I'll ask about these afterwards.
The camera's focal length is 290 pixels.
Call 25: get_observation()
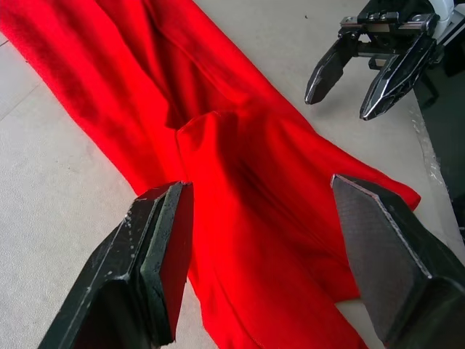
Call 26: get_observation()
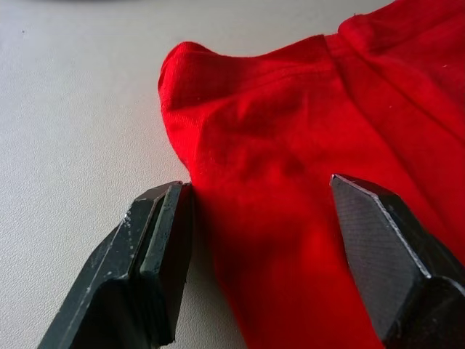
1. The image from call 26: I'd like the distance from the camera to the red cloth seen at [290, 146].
around 11.7 centimetres
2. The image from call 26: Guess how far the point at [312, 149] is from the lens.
around 11.8 centimetres
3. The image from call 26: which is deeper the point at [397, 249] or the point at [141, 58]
the point at [141, 58]
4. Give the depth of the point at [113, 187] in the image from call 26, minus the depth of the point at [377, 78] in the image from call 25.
-10.8 centimetres
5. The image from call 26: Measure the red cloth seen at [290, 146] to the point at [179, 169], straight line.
around 4.5 centimetres
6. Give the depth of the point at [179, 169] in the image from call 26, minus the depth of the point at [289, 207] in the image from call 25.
-11.8 centimetres
